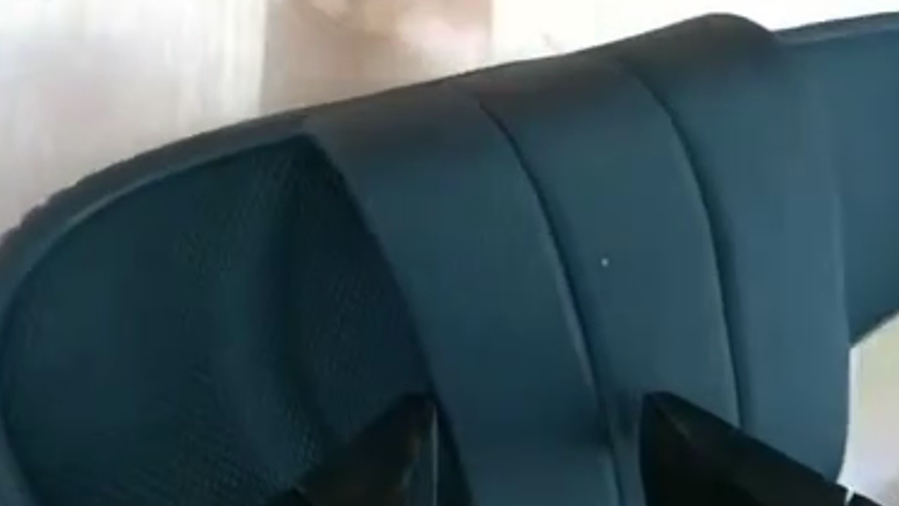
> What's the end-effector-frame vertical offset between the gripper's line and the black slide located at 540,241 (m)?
0.026 m up
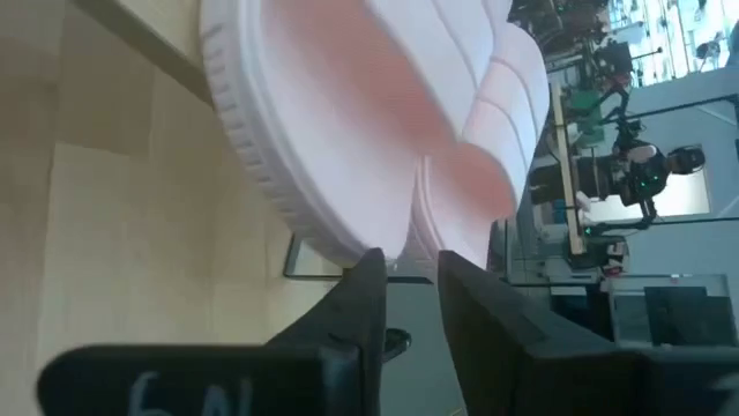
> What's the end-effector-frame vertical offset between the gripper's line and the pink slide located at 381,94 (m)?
0.047 m up
